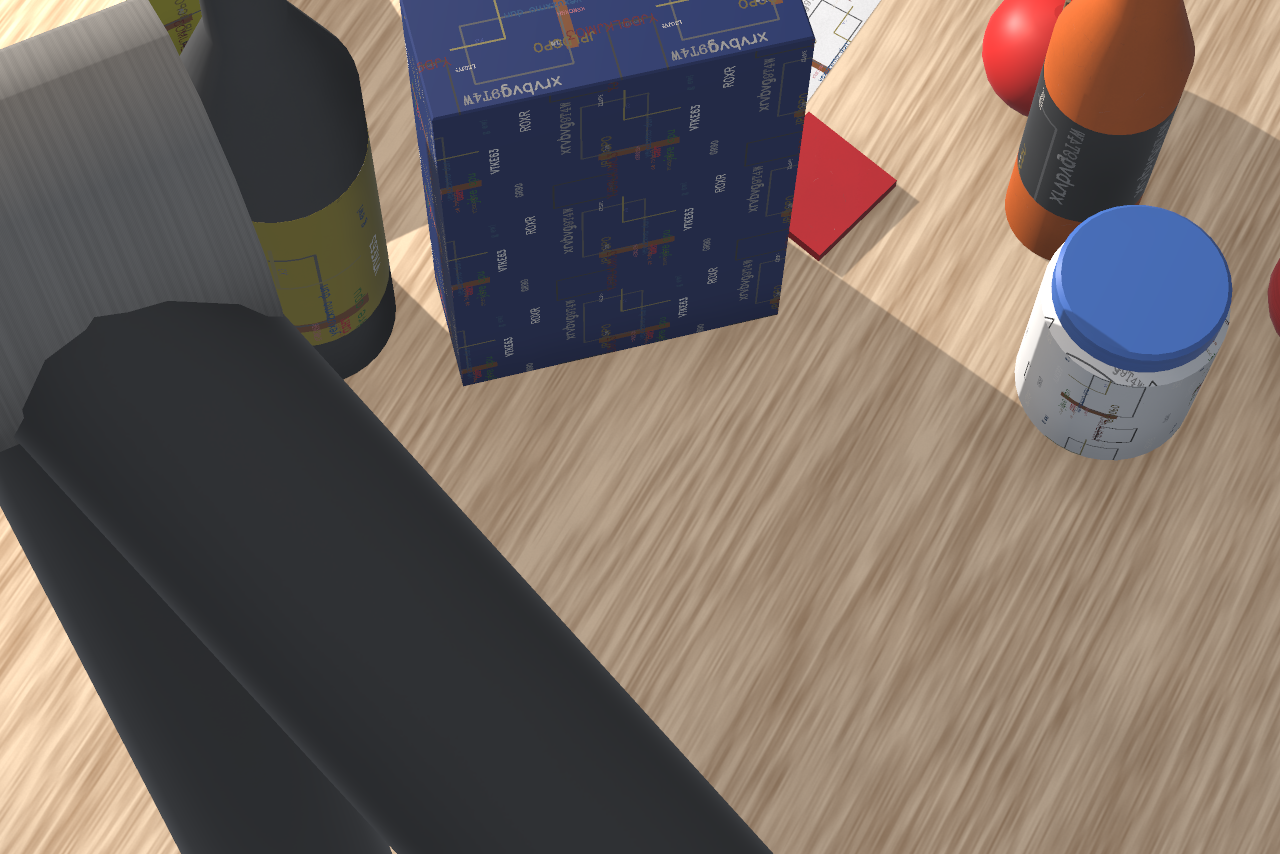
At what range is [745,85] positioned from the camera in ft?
3.177

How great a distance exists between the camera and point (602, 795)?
1.563 ft

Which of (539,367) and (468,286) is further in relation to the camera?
(539,367)

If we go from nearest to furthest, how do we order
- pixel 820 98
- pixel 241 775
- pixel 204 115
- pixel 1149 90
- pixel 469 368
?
pixel 204 115
pixel 241 775
pixel 1149 90
pixel 469 368
pixel 820 98

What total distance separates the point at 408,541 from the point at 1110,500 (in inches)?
27.28

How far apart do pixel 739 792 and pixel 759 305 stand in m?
0.225

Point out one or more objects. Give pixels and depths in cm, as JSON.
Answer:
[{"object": "tile", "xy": [832, 188], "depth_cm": 118.0}, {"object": "jar", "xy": [1123, 332], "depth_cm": 104.2}]

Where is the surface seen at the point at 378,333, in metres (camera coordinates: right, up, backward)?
(-0.118, 0.042, -1.132)

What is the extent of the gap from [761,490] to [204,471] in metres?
0.667

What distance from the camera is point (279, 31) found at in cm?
93.3

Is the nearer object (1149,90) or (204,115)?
(204,115)

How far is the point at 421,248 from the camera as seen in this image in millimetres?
1170

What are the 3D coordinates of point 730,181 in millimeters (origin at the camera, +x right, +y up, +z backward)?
(37, 101, -1033)

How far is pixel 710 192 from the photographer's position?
1.037 meters

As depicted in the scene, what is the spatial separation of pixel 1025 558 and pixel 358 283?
1.035 ft

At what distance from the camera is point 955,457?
1.129 metres

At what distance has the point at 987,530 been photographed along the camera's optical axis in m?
1.114

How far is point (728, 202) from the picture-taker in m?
1.049
